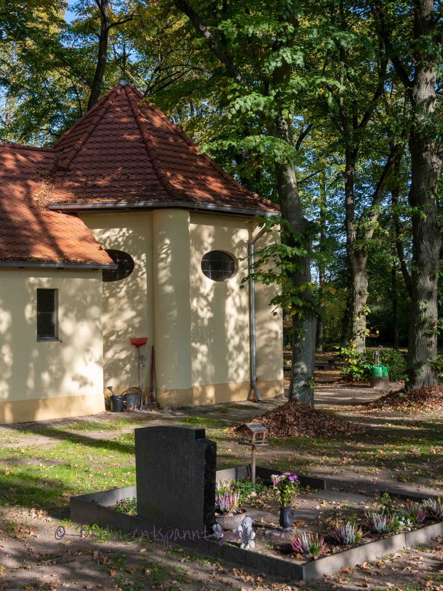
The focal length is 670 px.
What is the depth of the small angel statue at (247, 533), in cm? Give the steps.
Edges: (244, 516), (251, 549)
Actual span ≈ 33.6 cm
Apparent span = √((251 − 244)² + (549 − 516)²) = 34 px
Distance from the camera = focal length × actual span ÷ apparent span = 670 × 33.6 ÷ 34 = 662.1 cm
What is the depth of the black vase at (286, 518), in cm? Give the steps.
Edges: (286, 506), (286, 528)
Actual span ≈ 24.8 cm
Apparent span = 528 − 506 = 22 px
Distance from the camera = focal length × actual span ÷ apparent span = 670 × 24.8 ÷ 22 = 755.3 cm
